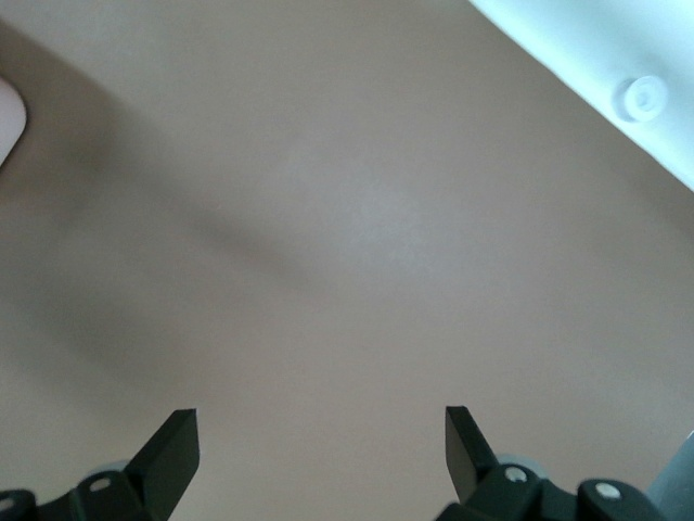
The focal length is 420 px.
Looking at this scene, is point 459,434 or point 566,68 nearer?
point 459,434

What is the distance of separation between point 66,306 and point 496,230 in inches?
23.66

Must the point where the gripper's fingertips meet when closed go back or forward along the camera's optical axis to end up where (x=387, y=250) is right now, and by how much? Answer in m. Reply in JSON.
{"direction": "forward", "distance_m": 0.422}

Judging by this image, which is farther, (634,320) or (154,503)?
(634,320)

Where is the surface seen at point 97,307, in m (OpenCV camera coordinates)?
(-0.344, 0.062, 0.568)

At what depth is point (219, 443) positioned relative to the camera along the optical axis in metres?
0.608

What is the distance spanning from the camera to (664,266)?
61.8 cm

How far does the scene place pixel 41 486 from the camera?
596 millimetres

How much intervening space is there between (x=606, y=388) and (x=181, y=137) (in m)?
0.716

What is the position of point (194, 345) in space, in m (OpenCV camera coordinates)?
(-0.217, 0.117, 0.585)

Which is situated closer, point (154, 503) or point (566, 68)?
point (154, 503)

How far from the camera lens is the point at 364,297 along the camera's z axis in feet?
1.946

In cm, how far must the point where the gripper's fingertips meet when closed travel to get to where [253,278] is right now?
43.3

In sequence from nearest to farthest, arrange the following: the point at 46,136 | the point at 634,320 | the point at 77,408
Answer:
the point at 46,136 < the point at 77,408 < the point at 634,320

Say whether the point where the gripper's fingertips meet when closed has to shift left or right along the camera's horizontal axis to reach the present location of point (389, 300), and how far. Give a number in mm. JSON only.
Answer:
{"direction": "right", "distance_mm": 68}

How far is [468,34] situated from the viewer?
55.2cm

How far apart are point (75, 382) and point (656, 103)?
857 millimetres

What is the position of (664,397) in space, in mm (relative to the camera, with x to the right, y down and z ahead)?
(490, 211, 647)

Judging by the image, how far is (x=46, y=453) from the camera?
1.935 feet

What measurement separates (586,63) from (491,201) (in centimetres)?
21.1

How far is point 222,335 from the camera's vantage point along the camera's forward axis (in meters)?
0.586

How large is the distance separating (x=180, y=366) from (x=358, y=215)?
1.072 feet

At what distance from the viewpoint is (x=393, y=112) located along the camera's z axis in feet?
1.838

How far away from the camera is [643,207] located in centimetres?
60.3

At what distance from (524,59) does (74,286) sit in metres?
0.680

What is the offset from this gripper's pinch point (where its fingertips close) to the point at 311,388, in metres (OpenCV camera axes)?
(-0.044, 0.122, 0.442)

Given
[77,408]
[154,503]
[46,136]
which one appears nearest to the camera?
[154,503]
